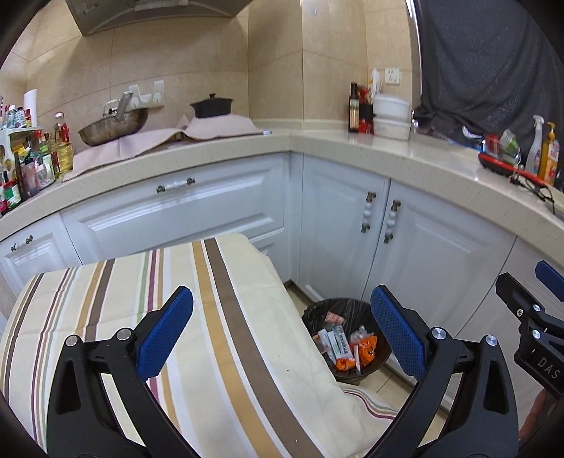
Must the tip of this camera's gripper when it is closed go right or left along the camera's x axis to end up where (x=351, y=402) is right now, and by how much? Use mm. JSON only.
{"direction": "right", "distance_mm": 86}

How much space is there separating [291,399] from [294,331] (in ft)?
0.362

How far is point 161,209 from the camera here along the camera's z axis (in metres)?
0.578

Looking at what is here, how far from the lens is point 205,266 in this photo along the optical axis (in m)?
0.435

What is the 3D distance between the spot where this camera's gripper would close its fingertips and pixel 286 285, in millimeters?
1003

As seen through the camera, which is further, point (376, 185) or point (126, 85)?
point (126, 85)

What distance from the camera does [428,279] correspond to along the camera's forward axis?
45.3cm

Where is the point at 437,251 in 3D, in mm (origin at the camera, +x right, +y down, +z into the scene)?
(363, 55, 415)

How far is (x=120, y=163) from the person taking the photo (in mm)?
440

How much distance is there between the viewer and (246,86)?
42.22 inches

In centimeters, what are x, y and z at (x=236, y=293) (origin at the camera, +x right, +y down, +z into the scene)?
(-8.3, 11.6, 37.0)

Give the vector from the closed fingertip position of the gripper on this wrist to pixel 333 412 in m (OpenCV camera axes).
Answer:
(0.061, 0.185, 0.054)

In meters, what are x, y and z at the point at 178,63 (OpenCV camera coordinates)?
(-0.543, -0.853, 0.791)

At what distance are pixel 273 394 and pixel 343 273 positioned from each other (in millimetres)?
567

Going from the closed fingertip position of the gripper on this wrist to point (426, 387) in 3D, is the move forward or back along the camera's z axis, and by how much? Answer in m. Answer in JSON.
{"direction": "back", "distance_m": 0.089}

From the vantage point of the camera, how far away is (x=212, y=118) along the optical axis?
2.420 ft

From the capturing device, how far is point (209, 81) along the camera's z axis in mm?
941

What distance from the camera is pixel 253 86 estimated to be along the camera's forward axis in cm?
102.5

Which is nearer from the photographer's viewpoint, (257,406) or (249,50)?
(257,406)

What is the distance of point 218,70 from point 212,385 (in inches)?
51.92

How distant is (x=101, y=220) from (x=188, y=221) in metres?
0.288

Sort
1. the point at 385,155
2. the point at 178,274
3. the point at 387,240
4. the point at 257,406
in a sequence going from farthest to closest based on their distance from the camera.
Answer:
the point at 387,240, the point at 385,155, the point at 178,274, the point at 257,406

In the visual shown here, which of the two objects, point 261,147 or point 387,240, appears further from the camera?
point 261,147

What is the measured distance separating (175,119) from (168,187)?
641 millimetres

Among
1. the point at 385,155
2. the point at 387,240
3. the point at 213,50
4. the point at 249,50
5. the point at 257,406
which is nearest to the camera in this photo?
the point at 257,406

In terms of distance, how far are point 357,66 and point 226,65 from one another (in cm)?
71.4

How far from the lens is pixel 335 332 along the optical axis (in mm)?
574
